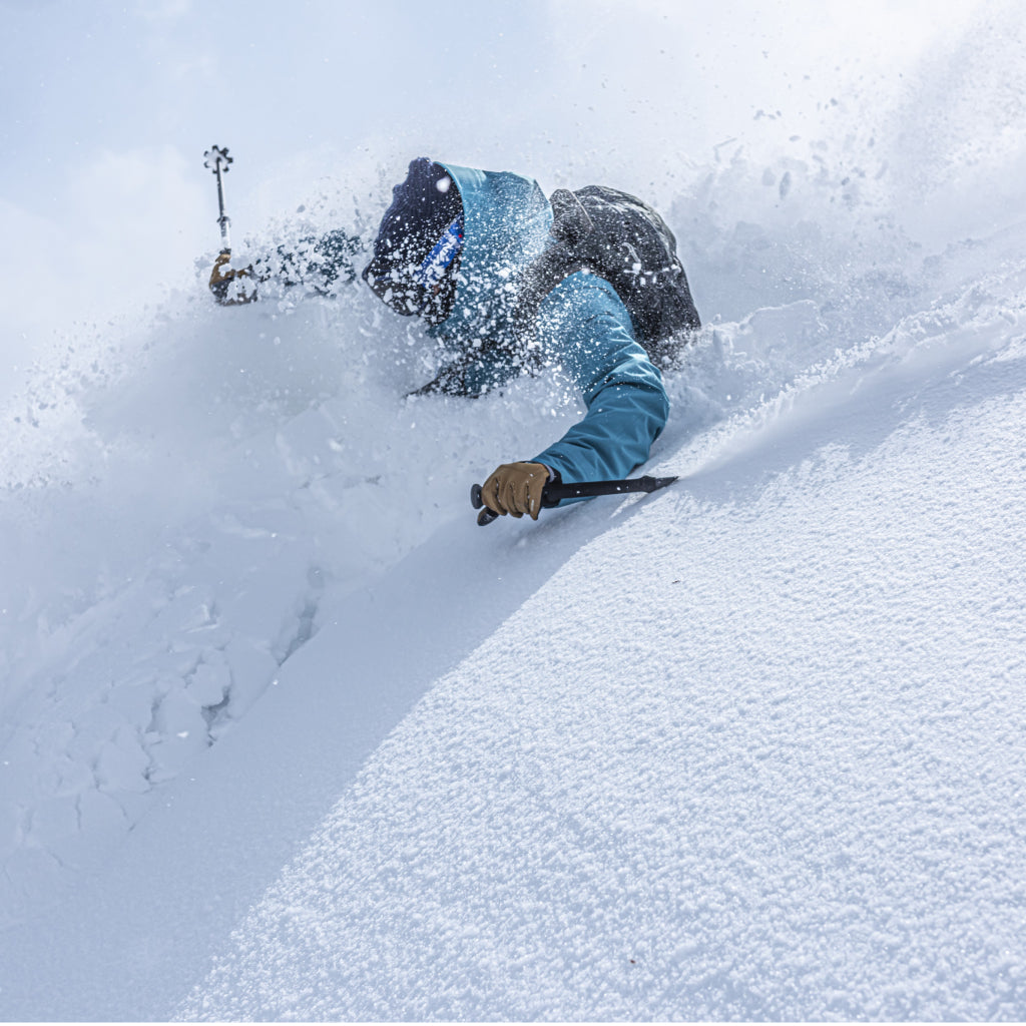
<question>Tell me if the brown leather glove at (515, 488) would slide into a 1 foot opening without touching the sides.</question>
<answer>yep</answer>
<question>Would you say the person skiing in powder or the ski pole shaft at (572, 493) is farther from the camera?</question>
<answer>the person skiing in powder</answer>
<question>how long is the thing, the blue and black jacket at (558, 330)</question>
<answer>2.6 feet</answer>
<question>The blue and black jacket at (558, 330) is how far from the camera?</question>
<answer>7.3 feet</answer>
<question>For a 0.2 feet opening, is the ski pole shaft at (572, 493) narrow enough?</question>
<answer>yep</answer>
